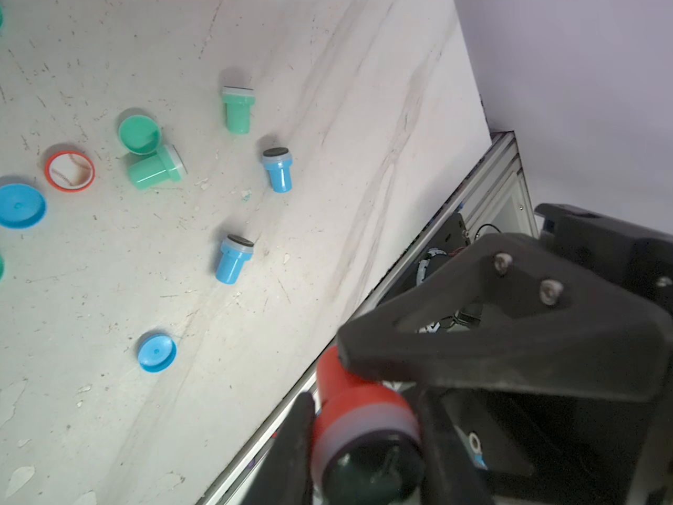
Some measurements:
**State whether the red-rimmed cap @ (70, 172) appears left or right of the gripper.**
left

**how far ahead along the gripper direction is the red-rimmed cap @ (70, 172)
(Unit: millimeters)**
157 millimeters

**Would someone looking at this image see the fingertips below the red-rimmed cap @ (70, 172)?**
yes

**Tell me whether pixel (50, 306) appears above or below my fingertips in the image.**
above

